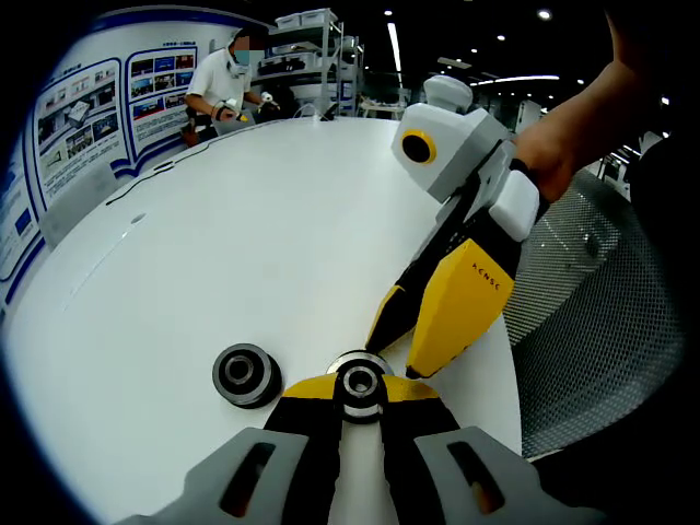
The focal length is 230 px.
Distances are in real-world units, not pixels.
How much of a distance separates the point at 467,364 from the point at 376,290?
9.9cm

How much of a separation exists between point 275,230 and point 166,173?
0.662 m

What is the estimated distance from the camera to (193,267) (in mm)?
212

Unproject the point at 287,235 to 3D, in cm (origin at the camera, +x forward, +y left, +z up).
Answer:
(25.8, 7.8, 3.8)

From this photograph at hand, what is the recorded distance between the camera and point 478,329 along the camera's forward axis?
6.8 cm

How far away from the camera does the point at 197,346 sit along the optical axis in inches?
5.73

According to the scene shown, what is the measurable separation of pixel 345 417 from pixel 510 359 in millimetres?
136

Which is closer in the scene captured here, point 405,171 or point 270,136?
point 405,171

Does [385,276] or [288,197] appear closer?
[385,276]

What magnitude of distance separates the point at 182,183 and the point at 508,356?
0.684 m

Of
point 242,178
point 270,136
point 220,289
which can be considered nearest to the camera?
point 220,289

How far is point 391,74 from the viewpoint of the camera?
145.60 inches

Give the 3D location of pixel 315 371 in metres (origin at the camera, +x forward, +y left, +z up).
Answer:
(0.143, 0.026, -0.069)

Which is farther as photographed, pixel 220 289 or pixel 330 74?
pixel 330 74

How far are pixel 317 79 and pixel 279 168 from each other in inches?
94.18

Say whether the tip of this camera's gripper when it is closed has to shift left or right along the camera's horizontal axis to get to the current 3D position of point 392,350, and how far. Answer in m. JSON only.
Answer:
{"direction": "right", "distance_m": 0.023}

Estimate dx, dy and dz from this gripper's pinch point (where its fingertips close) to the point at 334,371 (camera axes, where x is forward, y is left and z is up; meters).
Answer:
(0.011, 0.016, -0.002)

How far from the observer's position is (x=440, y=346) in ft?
0.232

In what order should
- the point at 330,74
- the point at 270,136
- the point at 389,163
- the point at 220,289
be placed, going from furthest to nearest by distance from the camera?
the point at 330,74
the point at 270,136
the point at 389,163
the point at 220,289

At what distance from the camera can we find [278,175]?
0.413m

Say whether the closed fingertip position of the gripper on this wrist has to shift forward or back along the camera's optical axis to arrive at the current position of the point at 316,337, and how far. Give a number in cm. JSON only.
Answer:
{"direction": "forward", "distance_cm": 4.7}

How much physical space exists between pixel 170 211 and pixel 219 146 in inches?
25.99

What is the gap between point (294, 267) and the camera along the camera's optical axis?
0.218 metres

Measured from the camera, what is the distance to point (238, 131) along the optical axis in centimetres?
109.0

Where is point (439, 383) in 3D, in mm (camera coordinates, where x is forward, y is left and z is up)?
(137, -58, -78)

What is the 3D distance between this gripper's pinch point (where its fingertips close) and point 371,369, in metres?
0.013

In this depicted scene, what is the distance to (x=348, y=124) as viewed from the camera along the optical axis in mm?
1066
